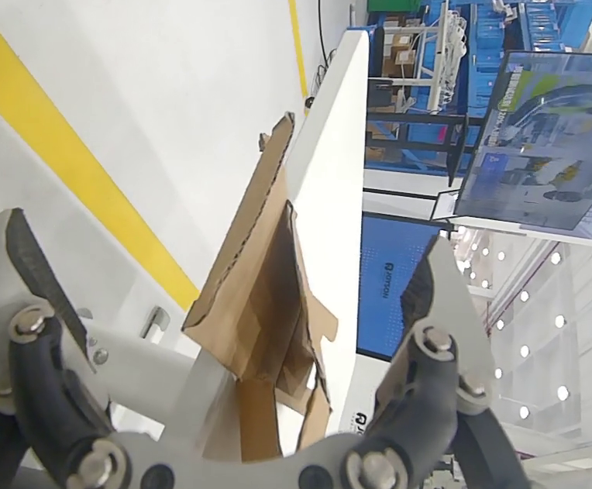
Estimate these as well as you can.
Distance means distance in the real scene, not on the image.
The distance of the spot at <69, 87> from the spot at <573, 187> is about 2.96 metres.
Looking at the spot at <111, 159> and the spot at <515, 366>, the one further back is the spot at <515, 366>.
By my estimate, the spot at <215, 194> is 1.38 metres from the camera.
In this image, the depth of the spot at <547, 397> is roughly 5.06 metres.
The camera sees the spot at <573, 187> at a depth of 2.59 metres.
